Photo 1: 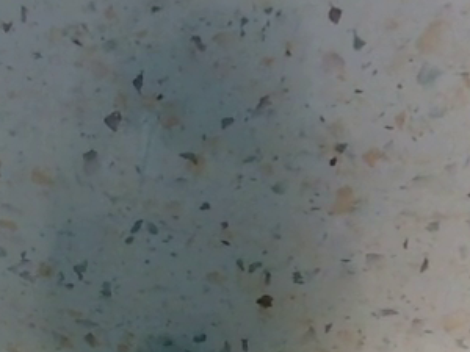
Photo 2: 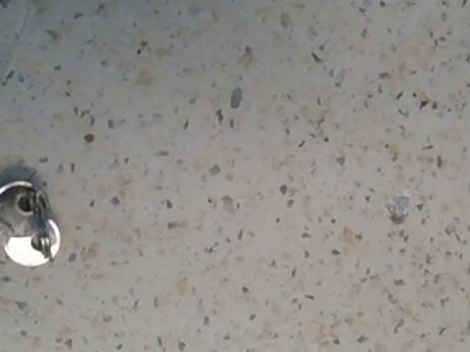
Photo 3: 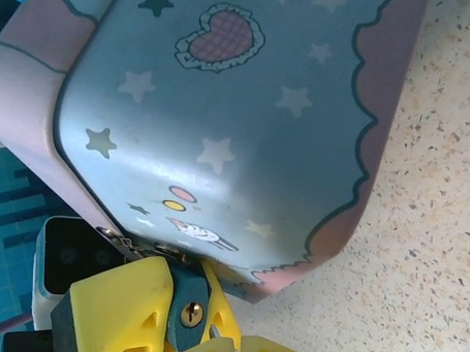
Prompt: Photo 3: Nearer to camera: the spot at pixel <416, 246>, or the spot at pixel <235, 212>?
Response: The spot at pixel <235, 212>.

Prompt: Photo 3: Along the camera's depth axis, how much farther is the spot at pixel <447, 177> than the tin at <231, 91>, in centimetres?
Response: 10.3 centimetres.

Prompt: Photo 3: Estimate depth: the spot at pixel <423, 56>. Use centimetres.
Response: 18.2 centimetres.

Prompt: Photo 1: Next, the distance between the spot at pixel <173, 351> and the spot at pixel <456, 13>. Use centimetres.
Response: 6.8 centimetres.

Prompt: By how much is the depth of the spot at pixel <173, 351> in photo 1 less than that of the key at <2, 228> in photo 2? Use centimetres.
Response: 4.6 centimetres.

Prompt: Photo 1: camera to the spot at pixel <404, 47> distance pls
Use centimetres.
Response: 9.7 centimetres.

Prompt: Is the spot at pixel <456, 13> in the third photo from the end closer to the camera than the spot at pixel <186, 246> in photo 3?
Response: Yes.

